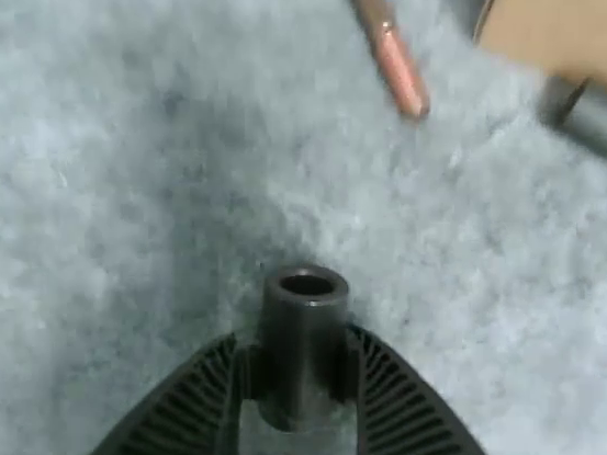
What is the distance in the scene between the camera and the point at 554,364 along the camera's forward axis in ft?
0.419

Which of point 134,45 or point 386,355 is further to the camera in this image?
point 134,45

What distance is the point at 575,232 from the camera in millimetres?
142

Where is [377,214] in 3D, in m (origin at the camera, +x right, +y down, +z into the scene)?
(0.022, -0.004, 0.145)

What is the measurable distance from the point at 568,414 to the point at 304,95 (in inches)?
4.66

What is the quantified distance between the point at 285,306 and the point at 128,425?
0.036m

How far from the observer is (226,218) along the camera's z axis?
14.5 cm

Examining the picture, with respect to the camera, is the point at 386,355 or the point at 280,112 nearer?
the point at 386,355

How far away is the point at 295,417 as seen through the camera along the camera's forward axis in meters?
0.110

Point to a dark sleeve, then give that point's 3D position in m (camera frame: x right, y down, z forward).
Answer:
(305,306), at (0.000, 0.016, 0.102)

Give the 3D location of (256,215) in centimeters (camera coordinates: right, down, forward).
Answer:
(-1.4, -0.4, 14.5)

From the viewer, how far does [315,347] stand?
10.5 cm

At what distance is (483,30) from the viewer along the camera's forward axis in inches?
6.04

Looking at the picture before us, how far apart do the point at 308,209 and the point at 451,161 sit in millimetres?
47

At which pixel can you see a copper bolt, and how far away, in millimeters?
(384, 46), 158 millimeters

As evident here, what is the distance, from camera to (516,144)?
6.02 inches

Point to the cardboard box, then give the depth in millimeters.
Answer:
[576,20], 132 millimeters

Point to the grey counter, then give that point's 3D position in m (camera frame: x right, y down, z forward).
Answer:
(104, 144), at (-0.060, -0.025, 0.154)

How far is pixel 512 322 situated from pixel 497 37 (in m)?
0.086

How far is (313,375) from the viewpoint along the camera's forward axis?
10.7 cm

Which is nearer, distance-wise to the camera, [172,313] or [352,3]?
[172,313]
